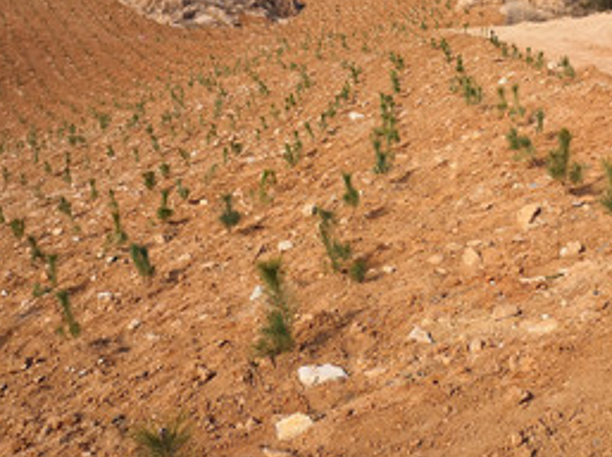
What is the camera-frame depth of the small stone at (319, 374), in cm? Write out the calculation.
Opposite edges: (297, 378), (344, 370)
True size across the view ~ 29.6 cm
Apparent size = sqrt((344 - 297)**2 + (378 - 370)**2) = 48 px
Focal length ~ 660 px
Distance from the camera = focal length * true size / apparent size = 660 * 29.6 / 48 = 407.0 cm
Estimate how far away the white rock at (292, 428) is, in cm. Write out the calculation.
Opposite edges: (275, 433), (314, 420)
True size across the view ~ 22.2 cm
Apparent size = sqrt((314 - 275)**2 + (433 - 420)**2) = 41 px
Distance from the camera = focal length * true size / apparent size = 660 * 22.2 / 41 = 357.4 cm
